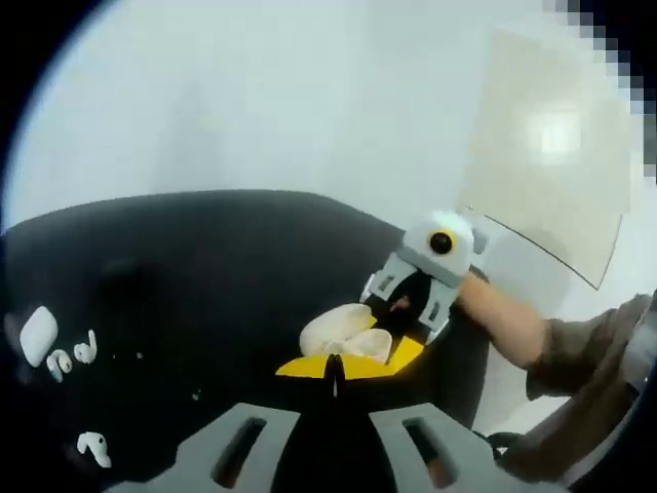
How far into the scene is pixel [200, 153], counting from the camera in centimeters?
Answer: 45.4
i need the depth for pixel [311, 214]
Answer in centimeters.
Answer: 54.0
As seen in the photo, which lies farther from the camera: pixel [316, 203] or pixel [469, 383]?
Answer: pixel [316, 203]
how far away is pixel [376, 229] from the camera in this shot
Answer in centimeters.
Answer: 57.4
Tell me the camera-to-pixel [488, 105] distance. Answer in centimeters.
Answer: 40.8
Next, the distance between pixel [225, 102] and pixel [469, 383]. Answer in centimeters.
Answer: 73.0
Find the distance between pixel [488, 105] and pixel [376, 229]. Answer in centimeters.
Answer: 53.9
